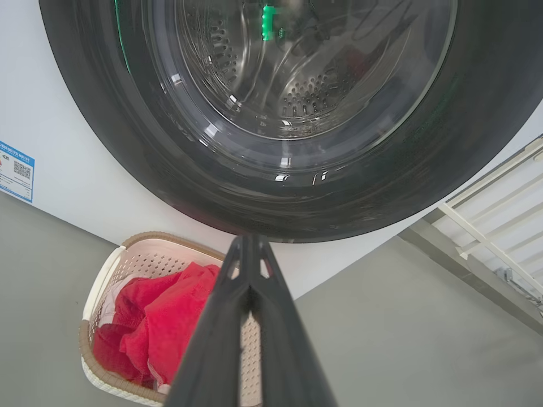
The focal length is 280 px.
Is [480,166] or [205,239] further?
[205,239]

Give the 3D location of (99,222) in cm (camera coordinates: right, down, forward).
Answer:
(-31.6, 3.5, 48.1)

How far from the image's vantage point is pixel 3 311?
0.380 m

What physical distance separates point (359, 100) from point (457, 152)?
0.409 ft

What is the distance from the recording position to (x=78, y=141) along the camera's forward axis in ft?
1.289

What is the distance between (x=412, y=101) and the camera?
1.057 feet

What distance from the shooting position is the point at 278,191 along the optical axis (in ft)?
1.280

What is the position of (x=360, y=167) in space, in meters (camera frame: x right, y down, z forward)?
(0.114, -0.047, 0.370)

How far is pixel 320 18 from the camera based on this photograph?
320 mm

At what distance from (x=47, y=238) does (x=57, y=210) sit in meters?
0.068

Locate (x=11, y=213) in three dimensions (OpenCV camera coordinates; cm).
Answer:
(-50.1, 1.9, 48.1)

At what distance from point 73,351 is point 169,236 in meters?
0.238

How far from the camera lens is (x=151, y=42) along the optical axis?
318mm

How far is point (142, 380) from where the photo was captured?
0.349 m

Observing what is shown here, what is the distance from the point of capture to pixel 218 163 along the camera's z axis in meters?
0.382

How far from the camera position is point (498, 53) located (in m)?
0.262

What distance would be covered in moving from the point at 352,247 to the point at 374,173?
138 millimetres

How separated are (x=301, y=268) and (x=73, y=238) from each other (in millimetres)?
458

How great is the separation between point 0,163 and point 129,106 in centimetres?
33.6

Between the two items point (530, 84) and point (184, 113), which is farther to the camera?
point (184, 113)
